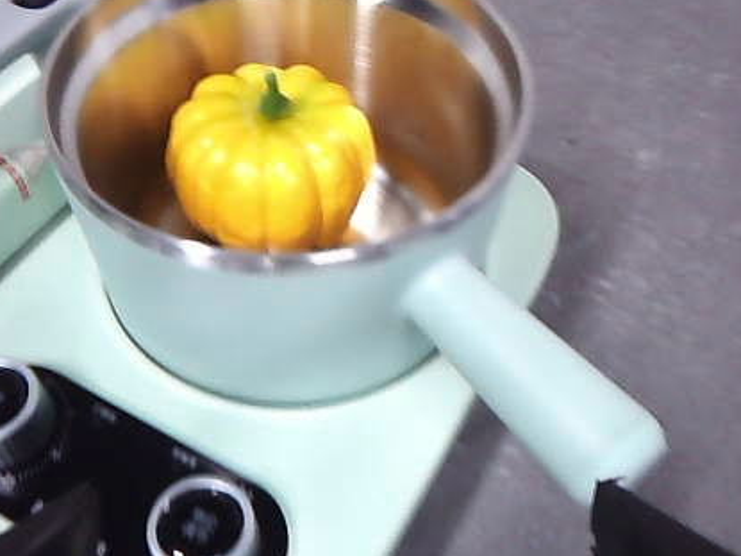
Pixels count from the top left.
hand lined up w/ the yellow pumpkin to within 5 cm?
Yep.
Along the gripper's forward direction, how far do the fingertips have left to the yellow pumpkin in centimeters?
~19.1 cm.
